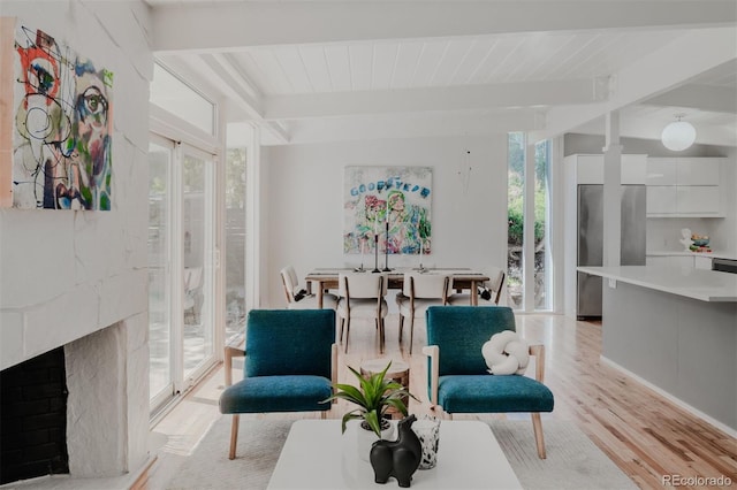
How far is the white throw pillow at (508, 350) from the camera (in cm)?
308.0
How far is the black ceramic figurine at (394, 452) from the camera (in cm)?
186.2
